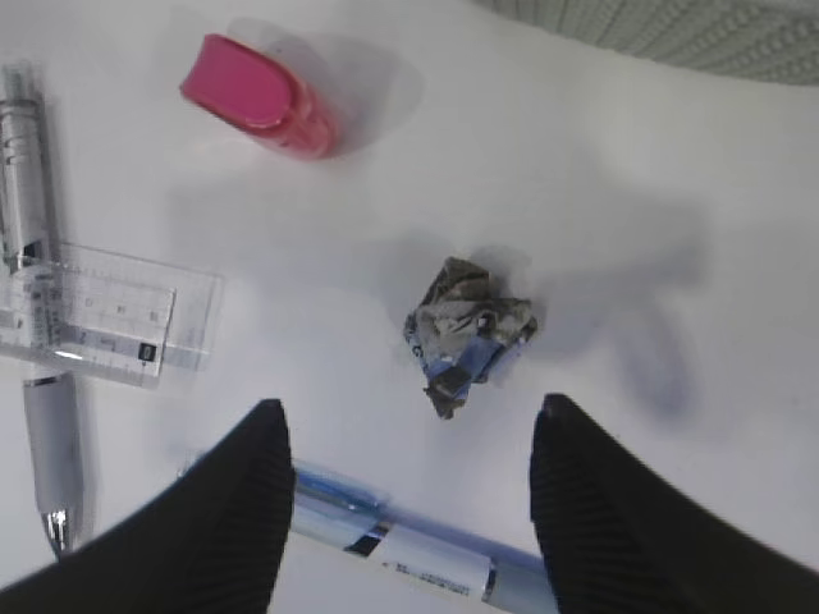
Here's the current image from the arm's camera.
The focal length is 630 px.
Moving the pink sharpener away from the photo's centre by pulling: which side is the puller on, left or right?
=> left
Counting pixel columns from the left edge, does the pink sharpener come before the middle column?
=> yes
